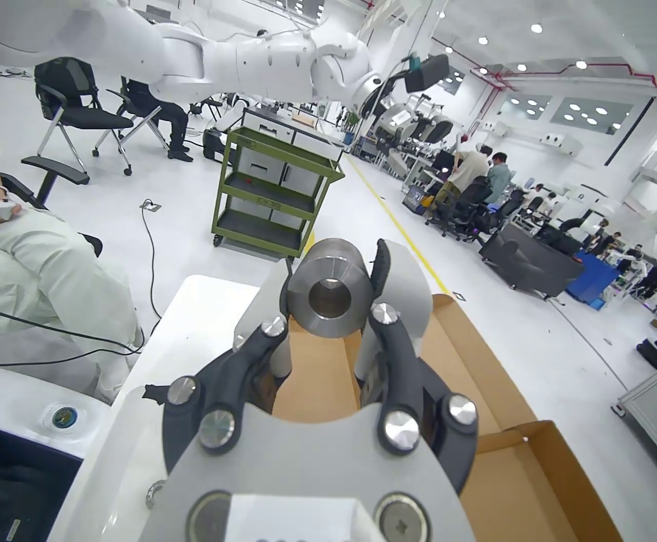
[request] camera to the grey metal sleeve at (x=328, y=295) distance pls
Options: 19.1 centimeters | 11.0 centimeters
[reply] 11.0 centimeters
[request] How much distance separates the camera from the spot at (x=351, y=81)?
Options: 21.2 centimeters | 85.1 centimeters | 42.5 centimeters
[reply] 42.5 centimeters
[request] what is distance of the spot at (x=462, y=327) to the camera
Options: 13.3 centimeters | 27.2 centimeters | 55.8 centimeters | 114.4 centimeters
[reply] 55.8 centimeters
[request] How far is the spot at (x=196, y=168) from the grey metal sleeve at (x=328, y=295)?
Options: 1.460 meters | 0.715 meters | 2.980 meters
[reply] 2.980 meters
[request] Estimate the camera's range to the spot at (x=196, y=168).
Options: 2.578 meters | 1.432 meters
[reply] 2.578 meters
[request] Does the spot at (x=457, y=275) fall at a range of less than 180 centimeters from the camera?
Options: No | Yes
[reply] No
